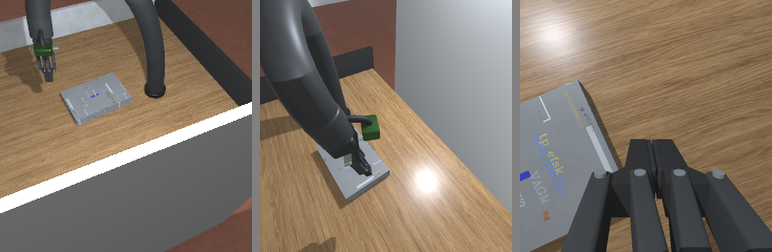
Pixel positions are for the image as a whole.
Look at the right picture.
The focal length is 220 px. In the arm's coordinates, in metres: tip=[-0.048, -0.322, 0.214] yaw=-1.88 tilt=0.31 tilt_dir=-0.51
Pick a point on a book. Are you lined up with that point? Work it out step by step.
Book: pixel (533, 169)
Spot straight below the gripper: (632, 133)
Error right in the image ≈ -0.118 m
Error up in the image ≈ -0.040 m
Image right, in the arm's axes = (cos(yaw), sin(yaw)) = (cos(-1.88), sin(-1.88)) = (-0.304, -0.953)
Image up, in the arm's axes = (-sin(yaw), cos(yaw)) = (0.953, -0.304)
Move = error right × image right + error up × image up = -0.118 × (-0.304, -0.953) + (-0.040) × (0.953, -0.304) = (-0.002, 0.125) m
Goal = tip + move = (-0.048, -0.322) + (-0.002, 0.125) = (-0.050, -0.197) m
Length of the move = √((-0.002)² + 0.125²) = 0.125 m
Lined up (within 0.02 m)? 0.125 ≥ 0.02, so no
